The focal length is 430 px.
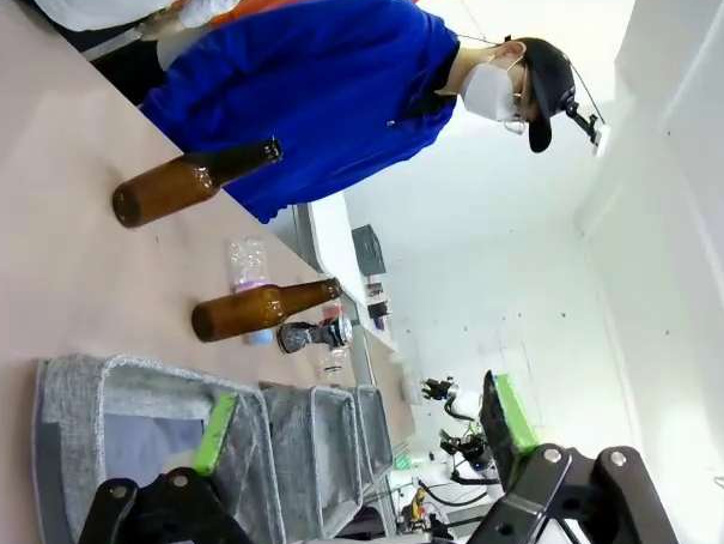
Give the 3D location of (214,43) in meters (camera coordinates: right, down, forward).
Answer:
(-0.227, -0.356, 0.586)

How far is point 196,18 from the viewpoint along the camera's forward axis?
481 millimetres

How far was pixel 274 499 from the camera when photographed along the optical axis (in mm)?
447

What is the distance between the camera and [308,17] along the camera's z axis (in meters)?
0.579

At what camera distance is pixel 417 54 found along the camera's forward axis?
659 mm

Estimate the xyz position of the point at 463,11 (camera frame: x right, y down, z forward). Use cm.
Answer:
(45.4, -115.2, 165.0)

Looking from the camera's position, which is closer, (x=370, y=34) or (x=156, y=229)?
(x=156, y=229)

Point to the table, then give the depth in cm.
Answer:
[44, 224], 30.8 cm

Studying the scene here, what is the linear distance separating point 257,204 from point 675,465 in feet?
10.804

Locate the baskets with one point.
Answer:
(127,370)

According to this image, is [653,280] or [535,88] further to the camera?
[653,280]

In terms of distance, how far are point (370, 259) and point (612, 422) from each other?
2.602 m

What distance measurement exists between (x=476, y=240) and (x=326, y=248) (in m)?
2.468

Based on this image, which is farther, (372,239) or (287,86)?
(372,239)

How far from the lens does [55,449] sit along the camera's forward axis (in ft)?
0.746

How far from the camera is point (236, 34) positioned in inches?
23.00

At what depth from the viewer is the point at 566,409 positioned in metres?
3.230

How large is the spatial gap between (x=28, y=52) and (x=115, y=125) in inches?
6.07

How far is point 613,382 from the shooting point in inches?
124.66
